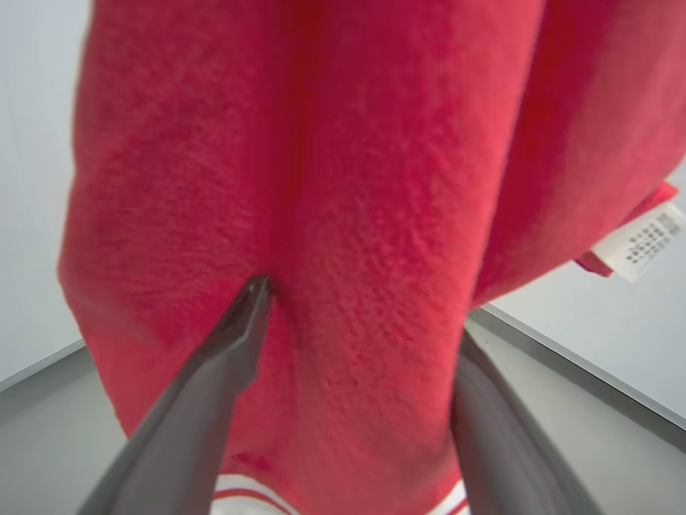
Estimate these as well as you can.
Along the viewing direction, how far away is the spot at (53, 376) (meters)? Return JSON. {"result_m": 0.534}
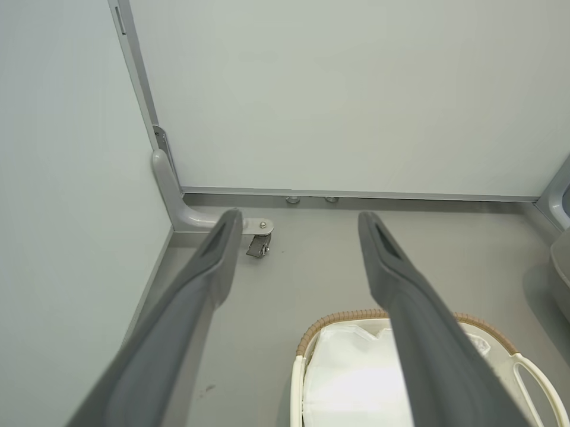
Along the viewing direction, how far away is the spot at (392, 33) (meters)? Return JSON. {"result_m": 0.475}
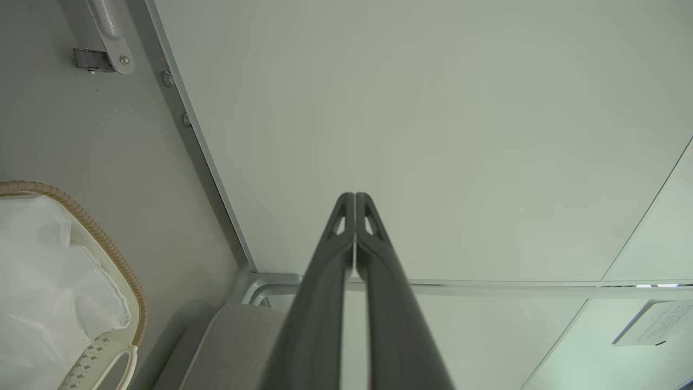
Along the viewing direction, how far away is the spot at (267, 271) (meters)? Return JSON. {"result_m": 0.895}
